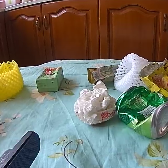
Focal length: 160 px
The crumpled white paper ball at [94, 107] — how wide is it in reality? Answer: Roughly 6.1cm.
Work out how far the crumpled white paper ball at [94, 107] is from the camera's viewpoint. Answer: 23.5cm.
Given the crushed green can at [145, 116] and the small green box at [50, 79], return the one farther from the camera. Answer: The small green box is farther.
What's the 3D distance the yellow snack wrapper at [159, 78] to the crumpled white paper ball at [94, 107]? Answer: approx 11.7cm
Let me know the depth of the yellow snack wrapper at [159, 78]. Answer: It's roughly 25.9cm from the lens.
